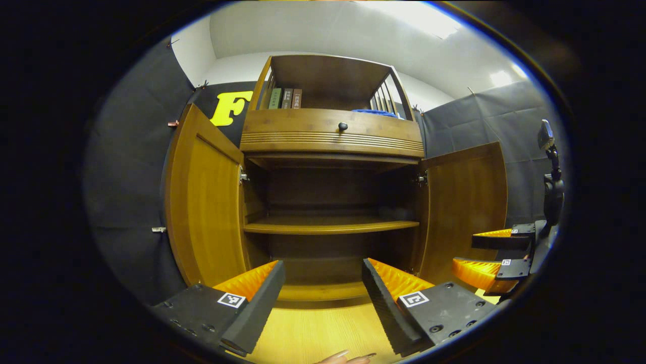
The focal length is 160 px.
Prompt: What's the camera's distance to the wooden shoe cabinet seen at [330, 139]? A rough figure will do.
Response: 44cm

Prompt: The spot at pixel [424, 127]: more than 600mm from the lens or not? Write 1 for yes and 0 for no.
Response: 1

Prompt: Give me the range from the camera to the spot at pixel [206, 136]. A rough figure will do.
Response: 18cm

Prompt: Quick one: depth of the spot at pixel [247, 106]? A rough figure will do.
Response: 86cm

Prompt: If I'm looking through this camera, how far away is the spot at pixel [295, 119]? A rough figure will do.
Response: 44cm

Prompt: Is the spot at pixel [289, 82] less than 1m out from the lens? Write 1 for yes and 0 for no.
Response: 1

